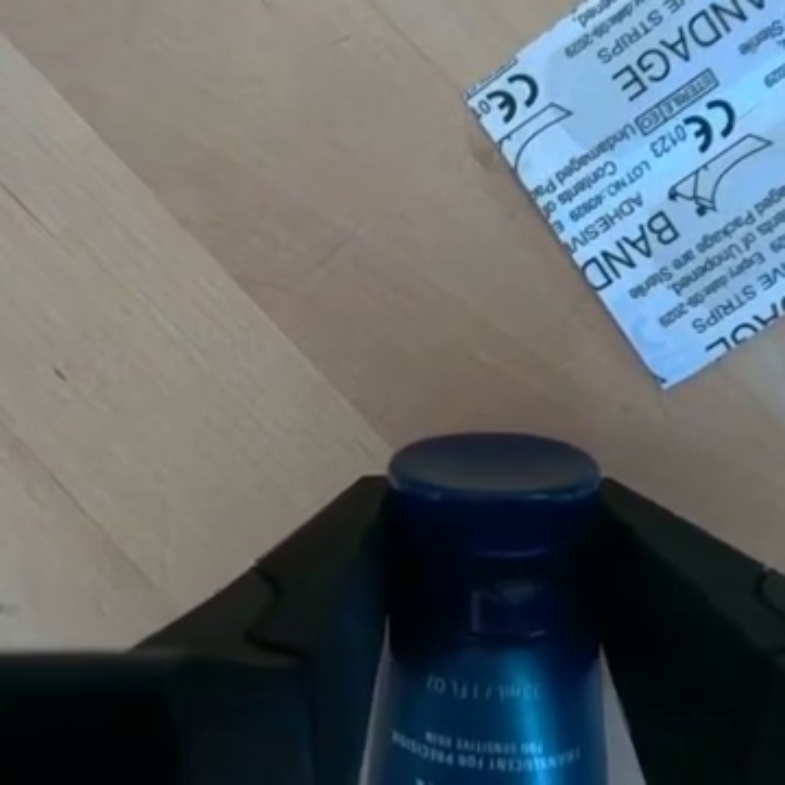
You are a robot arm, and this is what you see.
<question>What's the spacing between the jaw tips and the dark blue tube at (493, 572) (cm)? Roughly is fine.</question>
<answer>2 cm.</answer>
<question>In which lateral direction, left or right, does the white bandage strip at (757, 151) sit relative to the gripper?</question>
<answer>Right.</answer>
